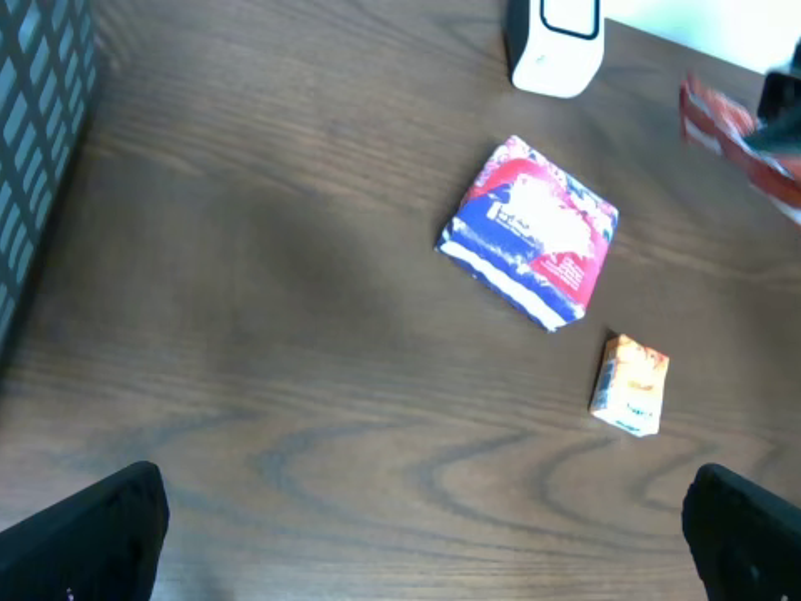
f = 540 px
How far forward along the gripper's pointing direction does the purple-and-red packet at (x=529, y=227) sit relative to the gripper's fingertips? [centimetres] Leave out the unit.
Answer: 37
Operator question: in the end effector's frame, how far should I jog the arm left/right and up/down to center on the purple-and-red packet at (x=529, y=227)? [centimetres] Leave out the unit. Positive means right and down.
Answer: 9, 8
